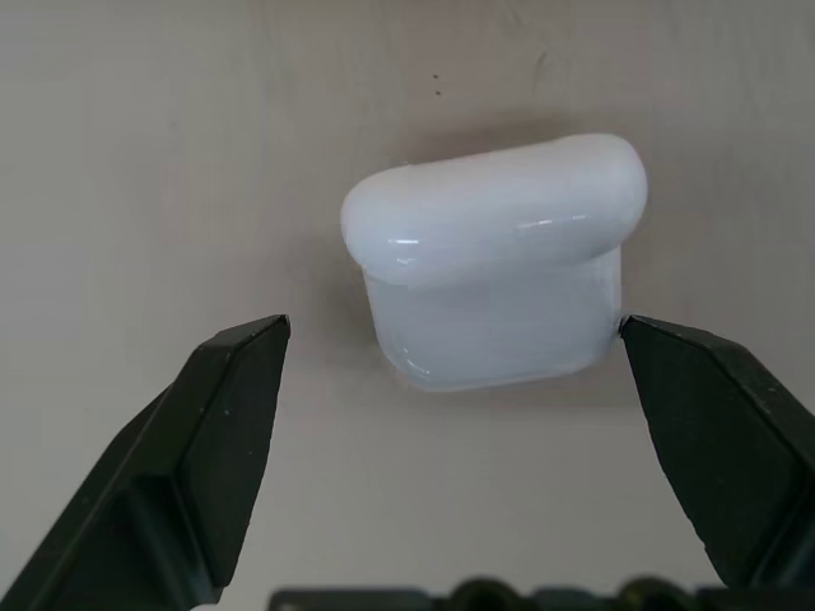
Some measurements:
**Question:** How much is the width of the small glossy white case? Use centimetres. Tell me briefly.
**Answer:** Best guess: 4.2 cm.

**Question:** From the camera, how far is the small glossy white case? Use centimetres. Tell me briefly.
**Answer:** Around 7.7 cm.

